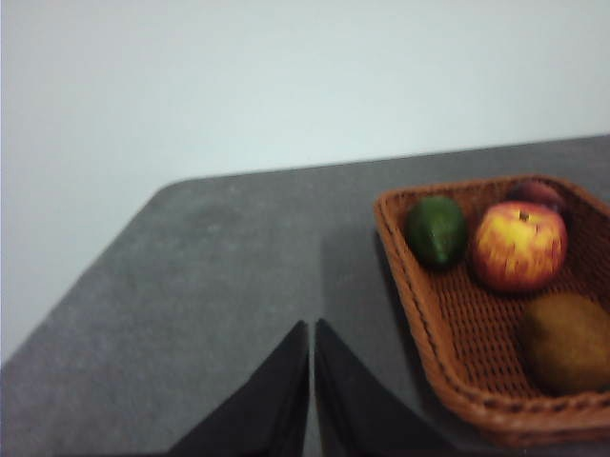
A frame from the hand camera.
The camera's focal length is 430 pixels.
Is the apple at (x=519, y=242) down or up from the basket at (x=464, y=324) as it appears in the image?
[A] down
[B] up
B
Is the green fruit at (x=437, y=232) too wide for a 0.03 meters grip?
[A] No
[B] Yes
B
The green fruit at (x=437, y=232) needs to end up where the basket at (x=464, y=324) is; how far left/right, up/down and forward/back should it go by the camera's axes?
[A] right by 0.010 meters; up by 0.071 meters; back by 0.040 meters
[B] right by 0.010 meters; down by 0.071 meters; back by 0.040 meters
B
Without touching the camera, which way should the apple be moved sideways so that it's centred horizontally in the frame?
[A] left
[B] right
A
